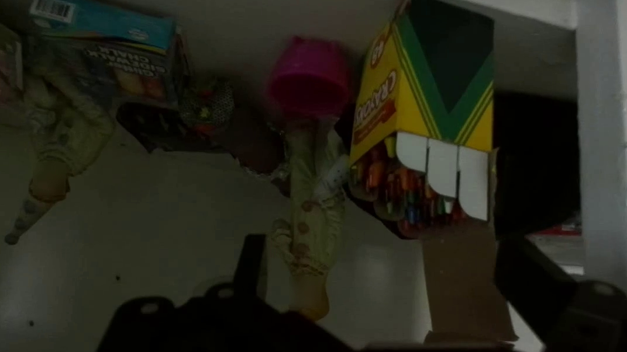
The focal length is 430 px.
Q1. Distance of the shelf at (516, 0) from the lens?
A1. approximately 25.1 cm

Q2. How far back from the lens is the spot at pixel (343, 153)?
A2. approximately 36.8 cm

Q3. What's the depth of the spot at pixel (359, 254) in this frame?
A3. approximately 60.5 cm

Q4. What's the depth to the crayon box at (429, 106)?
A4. approximately 22.5 cm

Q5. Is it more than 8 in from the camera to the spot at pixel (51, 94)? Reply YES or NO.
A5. YES

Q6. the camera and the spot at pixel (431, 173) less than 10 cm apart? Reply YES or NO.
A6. NO

